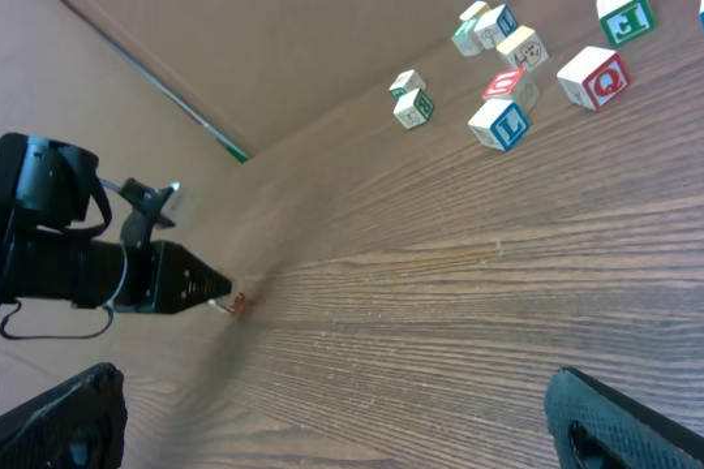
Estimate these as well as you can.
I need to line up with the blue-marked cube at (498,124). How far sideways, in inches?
Around 4.8 in to the right.
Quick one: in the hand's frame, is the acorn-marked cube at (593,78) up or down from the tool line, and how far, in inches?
You'd move 1.9 in up.
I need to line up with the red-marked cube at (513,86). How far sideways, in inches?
Around 5.4 in to the right.
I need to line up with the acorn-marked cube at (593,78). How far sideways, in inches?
Around 6.7 in to the right.
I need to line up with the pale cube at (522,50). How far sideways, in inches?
Around 6.3 in to the right.
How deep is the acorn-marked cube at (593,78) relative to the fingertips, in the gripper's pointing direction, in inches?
The acorn-marked cube at (593,78) is 9.4 in ahead.
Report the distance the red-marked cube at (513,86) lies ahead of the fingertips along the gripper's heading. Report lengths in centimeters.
Estimated 29.7 cm.
